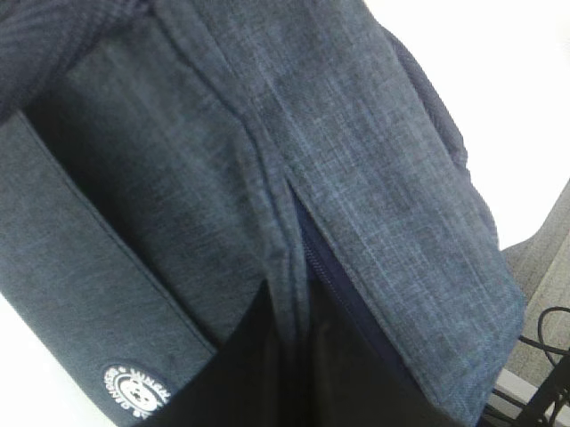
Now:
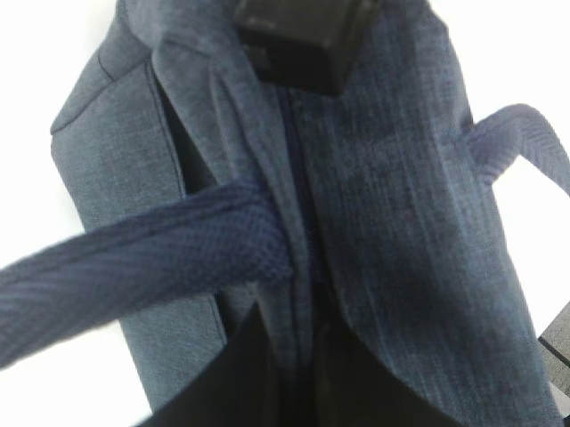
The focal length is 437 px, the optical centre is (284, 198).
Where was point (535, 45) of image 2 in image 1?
[414, 19]
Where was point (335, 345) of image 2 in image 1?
on the gripper
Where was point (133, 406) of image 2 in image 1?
[46, 391]
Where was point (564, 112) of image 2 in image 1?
[451, 76]
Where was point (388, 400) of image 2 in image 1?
on the gripper
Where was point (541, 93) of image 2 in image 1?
[426, 61]
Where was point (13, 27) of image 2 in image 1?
out of view
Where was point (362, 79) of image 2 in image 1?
out of view
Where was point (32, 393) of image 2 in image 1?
out of view
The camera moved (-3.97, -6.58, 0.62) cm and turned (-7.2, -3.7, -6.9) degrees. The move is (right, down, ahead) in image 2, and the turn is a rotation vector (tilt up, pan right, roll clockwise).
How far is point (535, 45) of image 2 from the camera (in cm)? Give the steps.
In image 1: (414, 19)
Lens distortion: small
Without the rotation = (414, 19) rotated by (7.2, 3.7, 6.9) degrees = (480, -34)
Parallax in y = -34 − 45 = -79 px
Pixels from centre = -34 − 198 = -232 px
Depth = (focal length × move down − pixels from centre × move ahead) ÷ parallax = (437 × (-6.58) − (-232) × 0.62) ÷ (-79) = (-2875.46 − (-143.84)) ÷ (-79) = -2731.62 ÷ (-79) = 34.6 cm
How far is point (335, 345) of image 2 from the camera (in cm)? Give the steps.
In image 1: it moves with the camera, so can't triangulate
Depth by eye ≈ 8.5 cm
